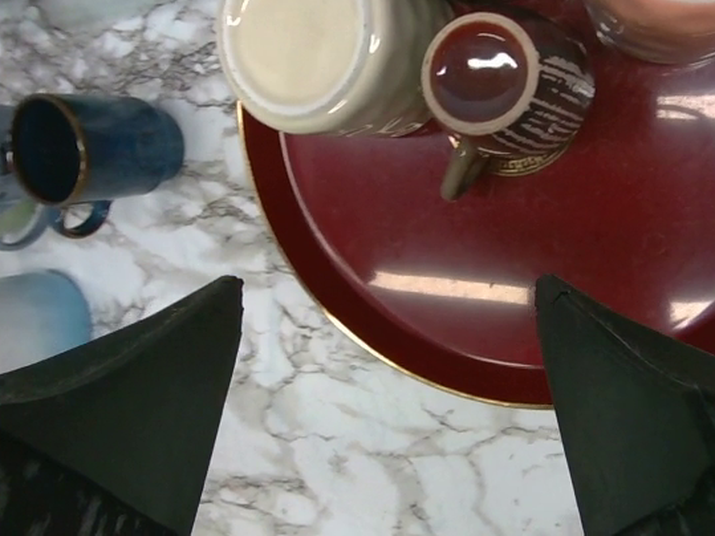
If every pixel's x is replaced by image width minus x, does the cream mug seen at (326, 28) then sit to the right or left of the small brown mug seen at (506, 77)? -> Right
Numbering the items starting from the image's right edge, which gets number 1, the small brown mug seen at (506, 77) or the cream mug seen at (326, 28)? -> The small brown mug
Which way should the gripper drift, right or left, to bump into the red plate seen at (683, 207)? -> Right
